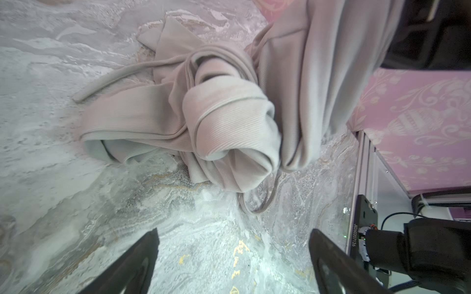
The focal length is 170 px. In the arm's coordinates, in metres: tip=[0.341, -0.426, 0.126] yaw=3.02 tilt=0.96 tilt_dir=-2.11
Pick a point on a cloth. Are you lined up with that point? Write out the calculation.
Cloth: pixel (229, 122)
Spot straight below the gripper: (181, 227)
Error right in the picture ≈ -0.009 m (as if seen from straight overhead; perspective puts the point's pixel right of the landing spot)
Error up in the picture ≈ 0.062 m
Picture right, in the arm's axes = (cos(yaw), sin(yaw)) = (cos(3.02), sin(3.02)) = (-0.993, 0.121)
Picture up, in the arm's axes = (-sin(yaw), cos(yaw)) = (-0.121, -0.993)
Move = error right · picture right + error up · picture up = -0.009 · (-0.993, 0.121) + 0.062 · (-0.121, -0.993) = (0.001, -0.063) m
New position = tip + move = (0.341, -0.426) + (0.001, -0.063) = (0.342, -0.489) m
Distance to move = √(0.001² + (-0.063)²) = 0.063 m
Lined up (within 0.02 m)? 0.063 ≥ 0.02, so no
